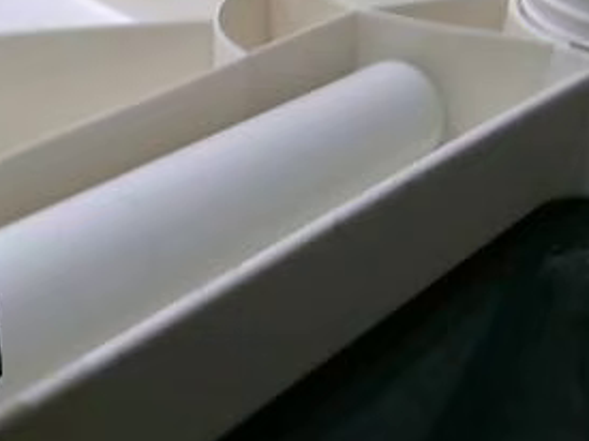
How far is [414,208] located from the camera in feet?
0.500

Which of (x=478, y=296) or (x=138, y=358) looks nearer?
(x=138, y=358)

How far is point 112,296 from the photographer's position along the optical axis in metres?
0.134

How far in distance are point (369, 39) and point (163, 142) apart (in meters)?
0.059

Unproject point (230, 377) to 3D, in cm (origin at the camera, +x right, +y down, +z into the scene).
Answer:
(-1.0, 2.5, 13.7)

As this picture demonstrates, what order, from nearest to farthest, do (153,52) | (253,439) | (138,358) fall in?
(138,358), (253,439), (153,52)

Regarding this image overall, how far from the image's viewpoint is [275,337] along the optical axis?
0.461ft

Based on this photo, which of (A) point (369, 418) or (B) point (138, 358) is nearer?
(B) point (138, 358)

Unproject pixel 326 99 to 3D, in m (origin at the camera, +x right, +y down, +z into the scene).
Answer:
(0.007, -0.025, 0.184)

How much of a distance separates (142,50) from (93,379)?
0.111 metres

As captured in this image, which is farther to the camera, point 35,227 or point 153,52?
point 153,52

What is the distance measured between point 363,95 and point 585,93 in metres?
0.045

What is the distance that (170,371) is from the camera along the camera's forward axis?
12.5cm

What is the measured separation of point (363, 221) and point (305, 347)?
2.4 centimetres

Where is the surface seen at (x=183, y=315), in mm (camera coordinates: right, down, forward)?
(-15, 13, 121)

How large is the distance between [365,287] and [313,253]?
0.020m

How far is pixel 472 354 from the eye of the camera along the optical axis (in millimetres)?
168

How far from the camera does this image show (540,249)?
193 mm

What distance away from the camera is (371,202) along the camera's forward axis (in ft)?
0.465

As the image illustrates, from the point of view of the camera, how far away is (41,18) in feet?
0.891

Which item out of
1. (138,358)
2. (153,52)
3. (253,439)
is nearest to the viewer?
(138,358)

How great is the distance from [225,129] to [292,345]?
0.196 ft

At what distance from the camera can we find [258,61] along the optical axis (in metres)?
0.192
